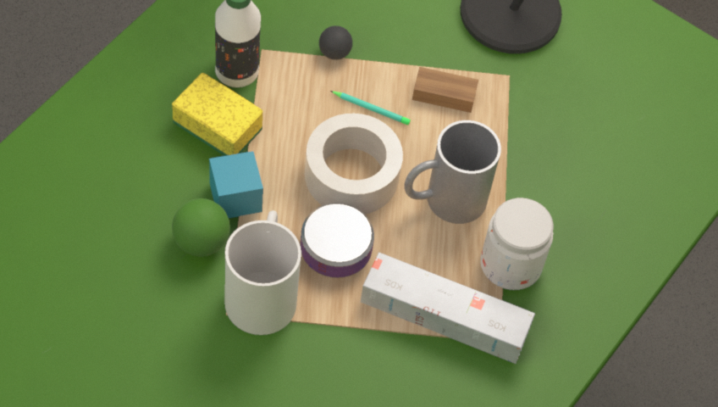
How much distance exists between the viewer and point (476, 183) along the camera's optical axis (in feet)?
6.162

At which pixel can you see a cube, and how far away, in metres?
(236, 184), 1.896 metres

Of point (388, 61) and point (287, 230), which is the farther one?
point (388, 61)

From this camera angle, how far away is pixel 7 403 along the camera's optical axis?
1.791 m

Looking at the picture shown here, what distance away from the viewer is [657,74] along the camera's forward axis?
209.6 cm

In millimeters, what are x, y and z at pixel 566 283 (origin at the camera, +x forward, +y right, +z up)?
(1922, 244, -94)

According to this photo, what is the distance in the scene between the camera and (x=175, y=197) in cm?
194.5

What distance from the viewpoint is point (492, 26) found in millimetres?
2094

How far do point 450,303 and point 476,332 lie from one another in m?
0.044

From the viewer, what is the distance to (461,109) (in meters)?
2.037

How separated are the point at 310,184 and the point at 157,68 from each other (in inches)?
10.27

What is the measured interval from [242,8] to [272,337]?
38.9 cm

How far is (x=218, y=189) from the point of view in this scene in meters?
1.890

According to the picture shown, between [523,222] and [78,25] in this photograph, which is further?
[78,25]

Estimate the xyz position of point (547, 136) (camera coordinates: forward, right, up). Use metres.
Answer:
(2.032, 0.234, 0.084)

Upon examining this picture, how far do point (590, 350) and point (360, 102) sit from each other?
0.422m

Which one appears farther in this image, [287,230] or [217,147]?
[217,147]

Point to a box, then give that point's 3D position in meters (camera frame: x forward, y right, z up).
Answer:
(446, 307), at (1.845, 0.099, -0.117)

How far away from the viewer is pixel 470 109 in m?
2.033
